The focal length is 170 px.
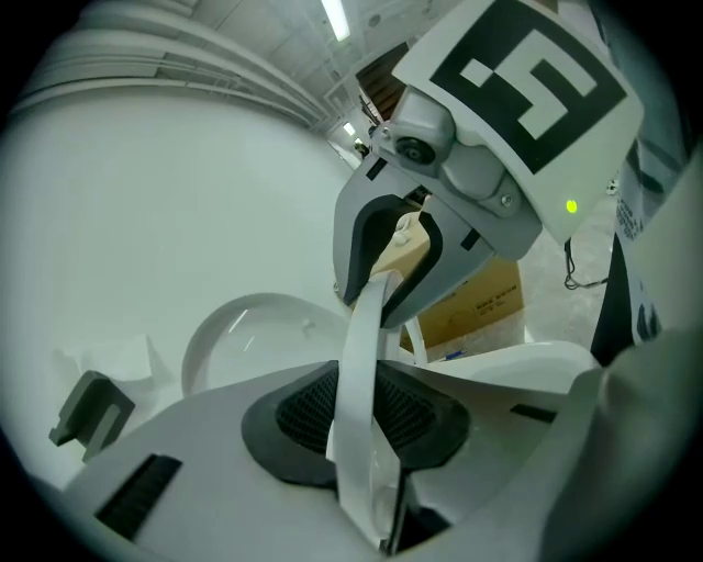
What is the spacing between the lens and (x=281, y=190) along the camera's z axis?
0.90 m

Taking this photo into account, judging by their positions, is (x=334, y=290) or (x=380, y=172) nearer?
(x=380, y=172)

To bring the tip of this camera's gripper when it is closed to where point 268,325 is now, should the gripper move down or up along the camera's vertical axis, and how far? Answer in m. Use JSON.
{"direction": "down", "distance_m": 0.044}

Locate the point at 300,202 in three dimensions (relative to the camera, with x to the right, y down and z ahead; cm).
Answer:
(-34.7, -51.0, 100.7)

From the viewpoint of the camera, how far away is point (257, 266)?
56.1 centimetres

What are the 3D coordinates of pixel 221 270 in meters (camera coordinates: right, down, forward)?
(-0.414, -0.030, 0.441)

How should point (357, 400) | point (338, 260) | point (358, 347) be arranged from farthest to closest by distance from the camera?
1. point (338, 260)
2. point (358, 347)
3. point (357, 400)

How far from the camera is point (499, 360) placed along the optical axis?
327 millimetres

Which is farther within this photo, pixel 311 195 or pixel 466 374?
pixel 311 195

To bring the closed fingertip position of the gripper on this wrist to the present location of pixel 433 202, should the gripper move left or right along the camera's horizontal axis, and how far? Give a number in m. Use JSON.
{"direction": "right", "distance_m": 0.037}

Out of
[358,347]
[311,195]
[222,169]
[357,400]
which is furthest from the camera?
[311,195]

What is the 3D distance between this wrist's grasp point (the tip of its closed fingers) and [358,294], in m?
0.05

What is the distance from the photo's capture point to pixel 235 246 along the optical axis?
1.698 feet

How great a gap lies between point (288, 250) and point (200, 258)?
37.5 cm

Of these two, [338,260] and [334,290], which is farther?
[334,290]

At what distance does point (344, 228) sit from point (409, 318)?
8.1 cm

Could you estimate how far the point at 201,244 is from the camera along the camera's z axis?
41.5 cm

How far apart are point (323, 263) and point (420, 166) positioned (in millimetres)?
845

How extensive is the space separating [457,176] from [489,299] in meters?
0.88

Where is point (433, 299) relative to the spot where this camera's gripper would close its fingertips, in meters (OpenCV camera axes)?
(0.043, -0.041, -0.010)

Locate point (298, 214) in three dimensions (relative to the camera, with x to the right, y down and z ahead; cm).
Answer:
(-32.8, -39.0, 92.4)

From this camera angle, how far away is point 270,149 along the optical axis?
1.03 metres

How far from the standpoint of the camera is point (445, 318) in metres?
0.79

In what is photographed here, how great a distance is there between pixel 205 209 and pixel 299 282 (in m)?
0.47

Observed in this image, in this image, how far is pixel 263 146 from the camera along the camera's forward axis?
0.97m

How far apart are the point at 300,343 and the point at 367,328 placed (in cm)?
29.5

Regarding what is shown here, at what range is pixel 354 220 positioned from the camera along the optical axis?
110 mm
